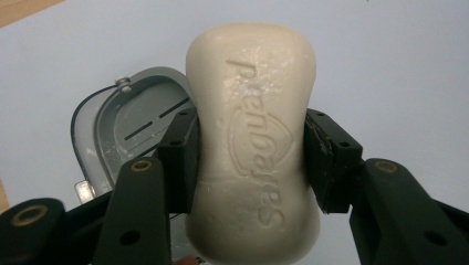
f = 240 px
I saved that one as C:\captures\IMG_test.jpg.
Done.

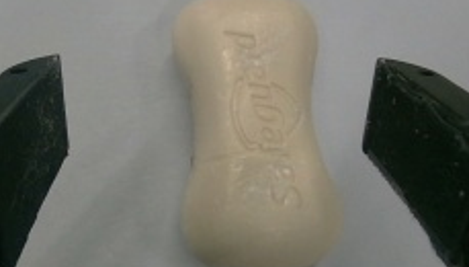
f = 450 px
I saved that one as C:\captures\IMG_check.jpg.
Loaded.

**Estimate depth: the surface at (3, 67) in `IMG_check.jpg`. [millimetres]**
160

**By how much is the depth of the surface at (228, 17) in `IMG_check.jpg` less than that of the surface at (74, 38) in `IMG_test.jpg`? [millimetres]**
62

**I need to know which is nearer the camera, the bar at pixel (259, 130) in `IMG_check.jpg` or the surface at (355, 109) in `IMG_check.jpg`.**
bar at pixel (259, 130) in `IMG_check.jpg`

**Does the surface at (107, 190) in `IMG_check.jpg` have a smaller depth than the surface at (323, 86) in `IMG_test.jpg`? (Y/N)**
Y

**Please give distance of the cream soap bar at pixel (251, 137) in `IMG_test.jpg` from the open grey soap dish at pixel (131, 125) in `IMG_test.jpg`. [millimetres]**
111

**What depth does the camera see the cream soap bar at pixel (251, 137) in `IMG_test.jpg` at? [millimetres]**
85

